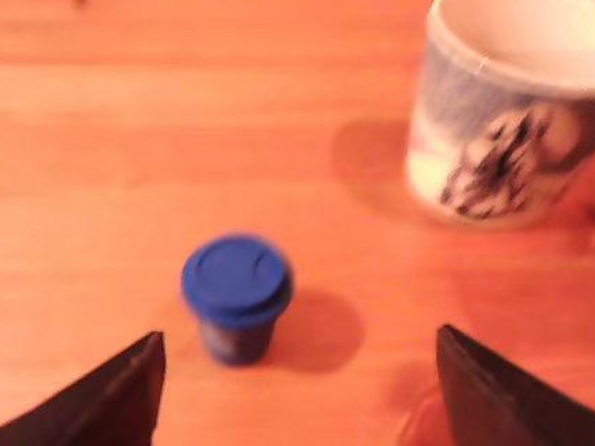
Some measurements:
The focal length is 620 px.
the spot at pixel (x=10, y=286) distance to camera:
218mm
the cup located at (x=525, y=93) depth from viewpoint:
220mm
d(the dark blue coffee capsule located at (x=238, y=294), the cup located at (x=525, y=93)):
124mm
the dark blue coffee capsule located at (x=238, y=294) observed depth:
176mm
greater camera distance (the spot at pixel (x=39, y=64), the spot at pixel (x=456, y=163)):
The spot at pixel (x=39, y=64)
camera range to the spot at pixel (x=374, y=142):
283mm
